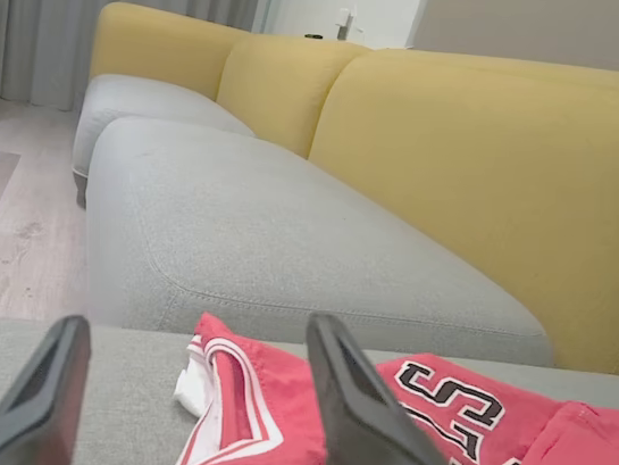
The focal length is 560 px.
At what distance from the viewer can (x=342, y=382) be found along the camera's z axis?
0.089m

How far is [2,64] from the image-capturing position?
298.0cm

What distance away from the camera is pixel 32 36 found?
300.4 cm

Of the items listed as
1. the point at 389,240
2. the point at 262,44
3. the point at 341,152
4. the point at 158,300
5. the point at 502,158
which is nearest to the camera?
the point at 158,300

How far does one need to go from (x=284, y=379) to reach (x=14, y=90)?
3.328 m

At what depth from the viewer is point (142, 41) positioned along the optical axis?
251.9 cm

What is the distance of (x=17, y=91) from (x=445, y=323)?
3.133 meters

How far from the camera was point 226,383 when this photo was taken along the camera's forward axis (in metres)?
0.283

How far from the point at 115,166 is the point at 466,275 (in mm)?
639

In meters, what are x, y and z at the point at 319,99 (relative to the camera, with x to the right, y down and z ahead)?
(0.022, -0.381, 1.694)

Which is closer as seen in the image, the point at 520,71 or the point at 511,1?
the point at 520,71

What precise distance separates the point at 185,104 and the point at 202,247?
57.96 inches

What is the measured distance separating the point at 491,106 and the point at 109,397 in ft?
3.062

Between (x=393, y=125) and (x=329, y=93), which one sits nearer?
(x=393, y=125)

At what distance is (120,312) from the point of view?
598 mm

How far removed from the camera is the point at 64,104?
10.409 feet

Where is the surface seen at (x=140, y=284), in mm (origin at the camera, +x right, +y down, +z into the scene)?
(-185, 57, 591)

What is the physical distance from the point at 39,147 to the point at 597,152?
2038 mm

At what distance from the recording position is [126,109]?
5.273 feet

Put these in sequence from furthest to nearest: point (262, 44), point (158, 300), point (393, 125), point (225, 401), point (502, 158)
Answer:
point (262, 44)
point (393, 125)
point (502, 158)
point (158, 300)
point (225, 401)

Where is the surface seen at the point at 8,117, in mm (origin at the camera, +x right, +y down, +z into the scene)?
(-1466, -578, 2565)

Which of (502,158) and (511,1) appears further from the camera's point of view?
(511,1)

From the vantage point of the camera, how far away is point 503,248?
946mm
